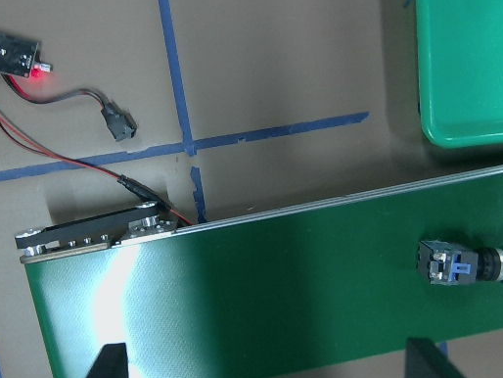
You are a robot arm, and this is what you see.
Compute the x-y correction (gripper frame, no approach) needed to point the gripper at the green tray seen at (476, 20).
right by 23.5 centimetres, then up by 19.2 centimetres
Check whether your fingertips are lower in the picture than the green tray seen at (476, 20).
yes
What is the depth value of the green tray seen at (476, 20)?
45.6 centimetres
